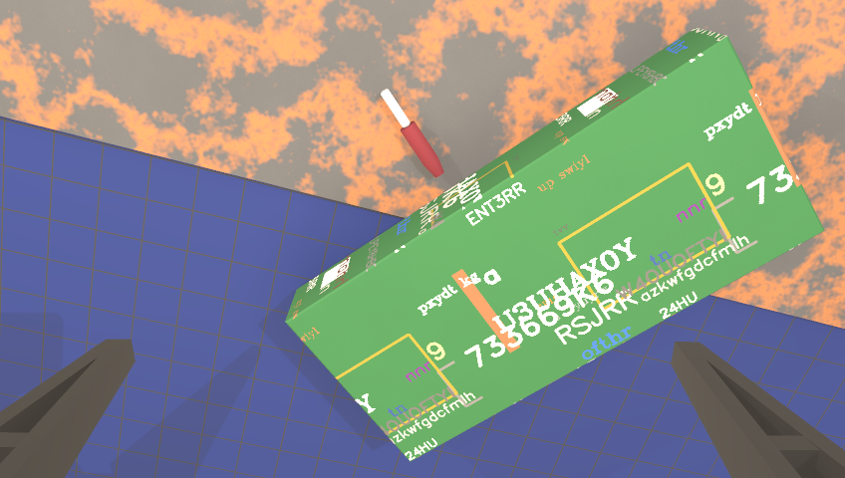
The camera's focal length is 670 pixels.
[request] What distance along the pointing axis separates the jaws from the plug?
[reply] Around 18.8 centimetres.
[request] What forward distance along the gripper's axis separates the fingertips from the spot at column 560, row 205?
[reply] Around 16.3 centimetres.
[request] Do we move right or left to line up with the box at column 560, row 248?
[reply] Right.
